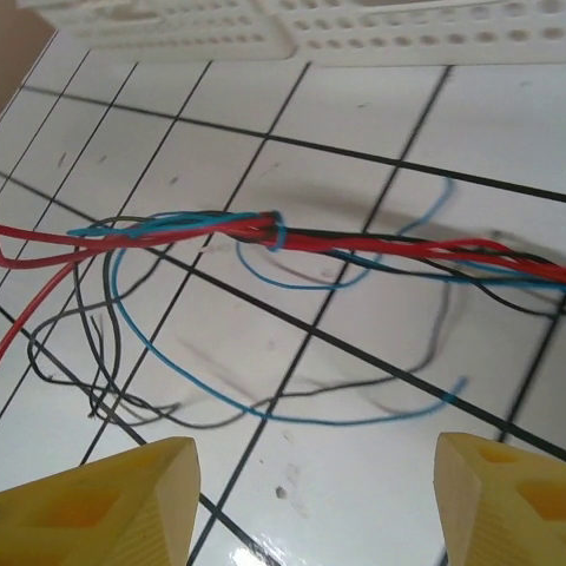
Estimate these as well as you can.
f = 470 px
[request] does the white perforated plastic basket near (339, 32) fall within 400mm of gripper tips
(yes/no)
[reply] Yes
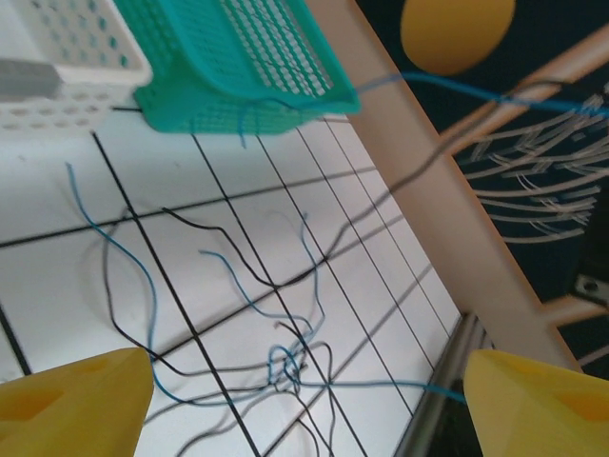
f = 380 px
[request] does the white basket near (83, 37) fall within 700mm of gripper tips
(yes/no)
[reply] Yes
